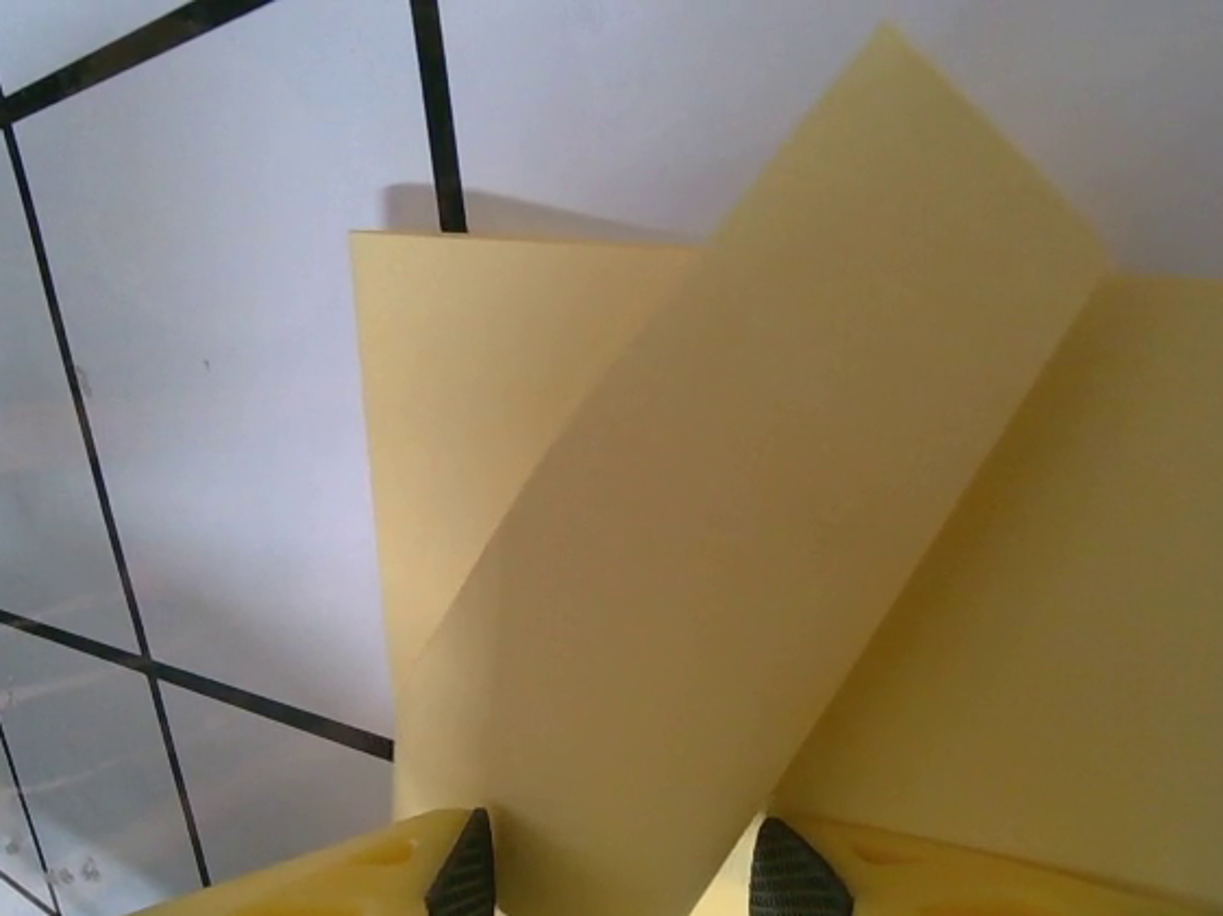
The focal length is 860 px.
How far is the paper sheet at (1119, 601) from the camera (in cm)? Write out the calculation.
Real size ~ 4.7 cm
Edges: (1042, 860), (1215, 283)
Size in pixels = sqrt((1215 - 1042)**2 + (860 - 283)**2) = 602 px
Depth = focal length * real size / size in pixels = 860 * 4.7 / 602 = 6.7 cm
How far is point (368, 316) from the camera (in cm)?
10.1
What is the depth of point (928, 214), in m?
0.06
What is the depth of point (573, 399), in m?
0.09
